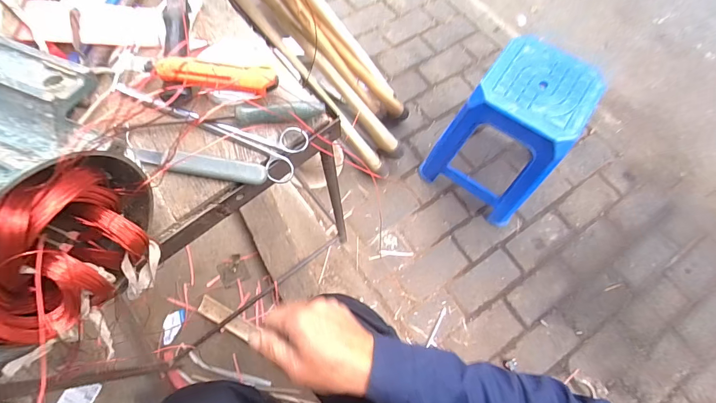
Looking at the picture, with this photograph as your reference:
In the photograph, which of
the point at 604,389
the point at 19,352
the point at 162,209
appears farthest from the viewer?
the point at 604,389

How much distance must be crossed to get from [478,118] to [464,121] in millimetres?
54

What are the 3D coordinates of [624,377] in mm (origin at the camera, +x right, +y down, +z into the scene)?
(800, 530, 1082)

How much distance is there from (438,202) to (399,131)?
329 millimetres

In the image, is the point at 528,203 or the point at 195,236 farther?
the point at 528,203

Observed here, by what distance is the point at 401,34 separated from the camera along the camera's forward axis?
5.350 feet

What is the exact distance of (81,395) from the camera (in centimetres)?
72.7

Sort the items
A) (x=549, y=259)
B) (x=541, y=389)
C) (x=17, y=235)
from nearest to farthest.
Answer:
(x=17, y=235) → (x=541, y=389) → (x=549, y=259)

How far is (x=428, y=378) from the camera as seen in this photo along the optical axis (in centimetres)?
33.9

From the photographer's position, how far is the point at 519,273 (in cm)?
119.1

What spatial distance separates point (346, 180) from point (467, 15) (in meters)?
1.14

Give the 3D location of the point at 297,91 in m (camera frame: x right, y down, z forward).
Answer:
(-0.076, -0.139, 0.452)

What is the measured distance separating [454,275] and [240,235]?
690mm

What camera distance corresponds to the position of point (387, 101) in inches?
49.21

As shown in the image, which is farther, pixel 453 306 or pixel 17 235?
pixel 453 306

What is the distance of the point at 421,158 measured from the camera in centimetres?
137.2

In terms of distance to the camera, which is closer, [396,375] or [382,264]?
[396,375]

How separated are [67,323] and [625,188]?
64.45 inches

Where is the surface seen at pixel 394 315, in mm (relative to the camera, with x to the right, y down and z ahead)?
(116, 359, 1136)

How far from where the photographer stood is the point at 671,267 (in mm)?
1201

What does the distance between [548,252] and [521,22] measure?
1579 millimetres

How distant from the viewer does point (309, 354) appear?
0.34 m

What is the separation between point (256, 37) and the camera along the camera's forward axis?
48.3 centimetres
